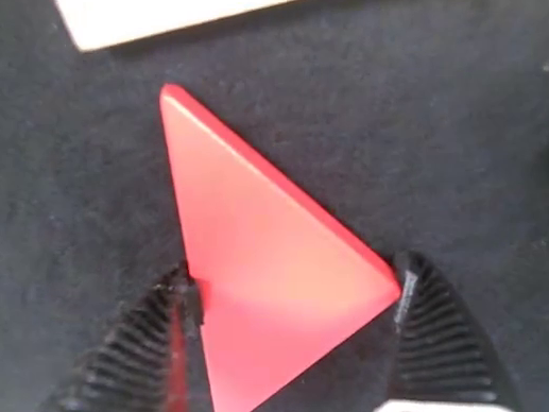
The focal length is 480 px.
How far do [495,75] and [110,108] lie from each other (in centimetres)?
8.3

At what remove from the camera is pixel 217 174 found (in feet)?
0.354

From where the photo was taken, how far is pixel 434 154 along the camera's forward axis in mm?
109

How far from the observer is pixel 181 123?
0.105 m

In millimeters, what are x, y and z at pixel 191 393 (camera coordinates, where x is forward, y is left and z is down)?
(151, 26, 58)

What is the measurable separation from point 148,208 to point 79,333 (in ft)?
0.159

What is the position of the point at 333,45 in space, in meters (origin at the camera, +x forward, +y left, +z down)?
(0.099, -0.012, -0.033)

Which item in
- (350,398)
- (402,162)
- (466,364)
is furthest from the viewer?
(350,398)

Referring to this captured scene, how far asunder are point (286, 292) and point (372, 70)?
55 mm

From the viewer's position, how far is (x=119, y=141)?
112 millimetres

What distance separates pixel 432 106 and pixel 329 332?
59mm

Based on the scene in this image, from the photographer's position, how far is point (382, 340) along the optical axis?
0.135m

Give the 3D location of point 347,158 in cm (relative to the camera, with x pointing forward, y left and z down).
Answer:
(11.0, -1.7, -1.1)

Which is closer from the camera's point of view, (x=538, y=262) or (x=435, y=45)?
(x=435, y=45)

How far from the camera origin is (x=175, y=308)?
10.6 centimetres

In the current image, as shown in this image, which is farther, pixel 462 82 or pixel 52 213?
pixel 52 213

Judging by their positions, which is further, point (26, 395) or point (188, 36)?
point (26, 395)

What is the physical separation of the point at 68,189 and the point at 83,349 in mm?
53

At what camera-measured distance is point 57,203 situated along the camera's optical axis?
4.75 inches

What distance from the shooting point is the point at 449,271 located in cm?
12.3

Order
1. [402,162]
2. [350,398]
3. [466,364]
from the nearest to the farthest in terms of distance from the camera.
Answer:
1. [466,364]
2. [402,162]
3. [350,398]

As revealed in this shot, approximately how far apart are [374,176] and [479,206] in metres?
0.026

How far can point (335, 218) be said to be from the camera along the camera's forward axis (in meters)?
0.118
